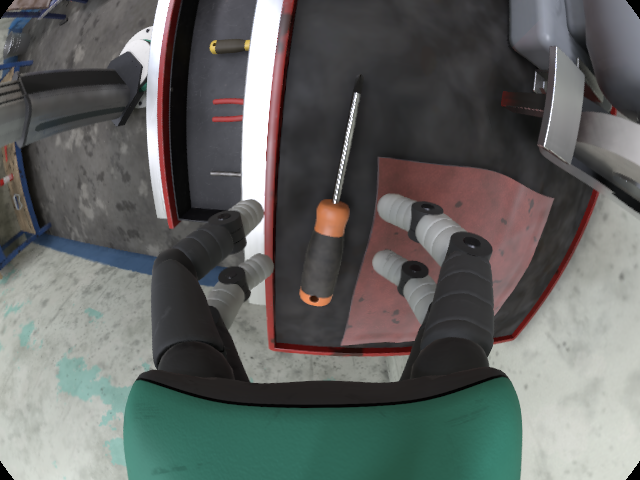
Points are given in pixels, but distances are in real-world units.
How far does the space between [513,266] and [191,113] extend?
675 mm

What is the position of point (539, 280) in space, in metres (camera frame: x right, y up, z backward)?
(0.351, -0.065, -0.254)

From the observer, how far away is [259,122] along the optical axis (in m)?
0.190

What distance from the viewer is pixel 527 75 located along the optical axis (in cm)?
12.1

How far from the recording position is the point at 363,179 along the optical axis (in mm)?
186

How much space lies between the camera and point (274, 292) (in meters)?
0.252

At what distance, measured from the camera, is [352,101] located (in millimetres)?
147

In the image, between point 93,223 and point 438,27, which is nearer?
point 438,27

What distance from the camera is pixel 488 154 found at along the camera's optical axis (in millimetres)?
169

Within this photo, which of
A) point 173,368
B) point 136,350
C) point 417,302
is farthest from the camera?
point 136,350

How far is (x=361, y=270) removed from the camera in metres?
0.227

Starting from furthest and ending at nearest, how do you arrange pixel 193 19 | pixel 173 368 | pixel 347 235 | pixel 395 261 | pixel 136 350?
pixel 136 350 > pixel 193 19 > pixel 347 235 > pixel 395 261 > pixel 173 368

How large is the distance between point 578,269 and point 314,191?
424 mm

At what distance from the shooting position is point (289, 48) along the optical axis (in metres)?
0.133

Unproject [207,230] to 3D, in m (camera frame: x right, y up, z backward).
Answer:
(-0.048, 0.004, -0.091)

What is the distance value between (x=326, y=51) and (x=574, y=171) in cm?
22.1

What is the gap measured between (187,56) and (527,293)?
0.812 metres

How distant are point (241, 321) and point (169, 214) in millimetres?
782

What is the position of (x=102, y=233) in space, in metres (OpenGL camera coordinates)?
(-1.737, 0.052, -1.301)

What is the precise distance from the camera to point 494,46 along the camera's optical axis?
11.4 centimetres

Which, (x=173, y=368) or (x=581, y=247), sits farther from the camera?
(x=581, y=247)

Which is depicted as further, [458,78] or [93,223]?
[93,223]

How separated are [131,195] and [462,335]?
1.711 meters
